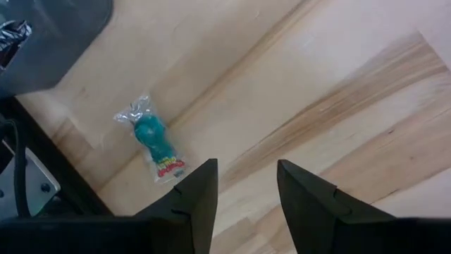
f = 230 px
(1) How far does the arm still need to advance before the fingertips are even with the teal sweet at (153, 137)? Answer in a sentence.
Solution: The teal sweet at (153, 137) lies ahead of the gripper tips, along the gripper axis, by 75 mm.
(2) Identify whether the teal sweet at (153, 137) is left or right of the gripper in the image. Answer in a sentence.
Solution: To reach the teal sweet at (153, 137), the hand has to go left.
